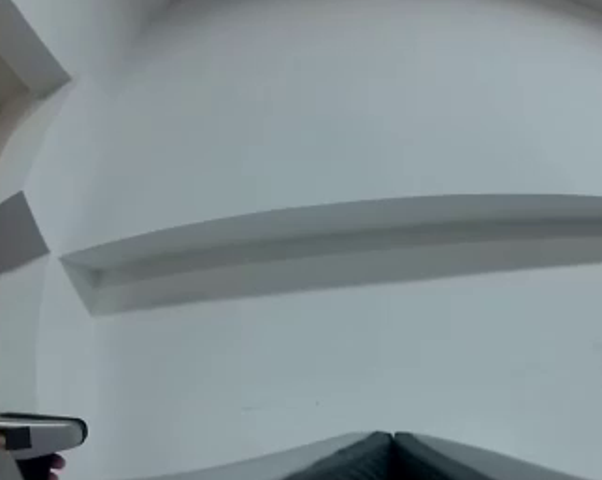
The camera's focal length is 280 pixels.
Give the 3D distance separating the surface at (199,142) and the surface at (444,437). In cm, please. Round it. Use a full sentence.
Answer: A straight line from the surface at (199,142) to the surface at (444,437) would be 104 centimeters long.
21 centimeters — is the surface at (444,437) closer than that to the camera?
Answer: No
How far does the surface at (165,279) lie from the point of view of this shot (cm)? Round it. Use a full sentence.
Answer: The distance from the camera to the surface at (165,279) is 88 centimeters.
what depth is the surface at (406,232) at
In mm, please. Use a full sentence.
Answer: The surface at (406,232) appears at a camera distance of 758 millimeters.
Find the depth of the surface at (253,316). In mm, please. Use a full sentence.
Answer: Along the camera's viewing axis, the surface at (253,316) is 766 millimeters out.
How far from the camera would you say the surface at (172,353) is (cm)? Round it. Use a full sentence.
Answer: Relative to the camera, the surface at (172,353) sits at a depth of 78 centimeters.
